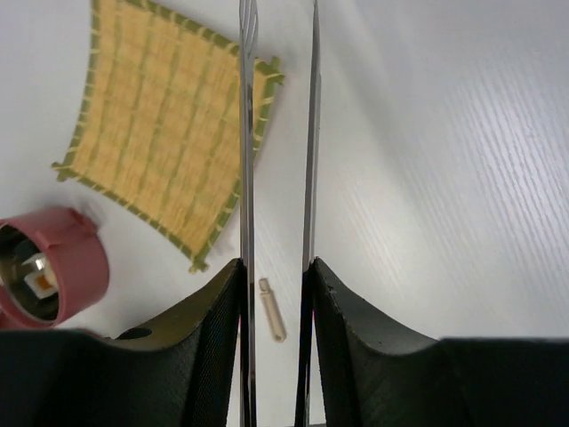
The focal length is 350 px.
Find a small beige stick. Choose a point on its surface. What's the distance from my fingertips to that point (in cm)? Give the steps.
Where the fingertips would meet: at (275, 263), depth: about 14.9 cm
Small beige stick: at (271, 309), depth: about 37.0 cm
Ahead = object depth - fingertip depth = 37.0 - 14.9 = 22.1 cm
Right of the fingertips: about -1.0 cm
Down from the fingertips: about 7.8 cm
Distance = sqrt(ahead^2 + right^2 + down^2) = sqrt(22.1^2 + (-1.0)^2 + 7.8^2) = 23.5 cm
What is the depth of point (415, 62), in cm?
26.0
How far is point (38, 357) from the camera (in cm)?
3.2
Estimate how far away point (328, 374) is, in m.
0.10
